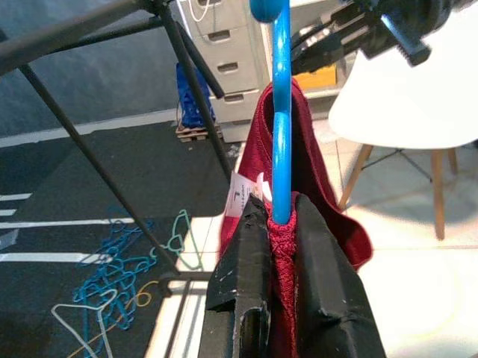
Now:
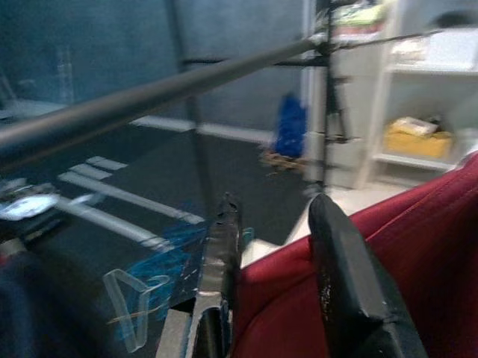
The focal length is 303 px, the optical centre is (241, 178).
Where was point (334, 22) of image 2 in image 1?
out of view
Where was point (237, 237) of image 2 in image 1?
on the gripper
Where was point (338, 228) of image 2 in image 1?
on the gripper
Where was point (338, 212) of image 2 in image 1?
on the gripper
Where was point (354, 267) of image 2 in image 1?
on the gripper
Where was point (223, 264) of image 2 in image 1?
on the gripper
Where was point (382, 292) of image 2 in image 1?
on the gripper
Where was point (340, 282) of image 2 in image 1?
on the gripper
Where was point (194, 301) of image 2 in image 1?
on the gripper
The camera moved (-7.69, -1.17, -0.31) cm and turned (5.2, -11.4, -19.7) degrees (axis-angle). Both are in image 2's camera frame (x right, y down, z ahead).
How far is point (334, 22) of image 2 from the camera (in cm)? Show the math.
In image 1: out of view, so can't triangulate
Depth by eye ≈ 65.9 cm
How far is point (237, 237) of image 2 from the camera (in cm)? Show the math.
In image 1: it moves with the camera, so can't triangulate
Depth by eye ≈ 8.2 cm
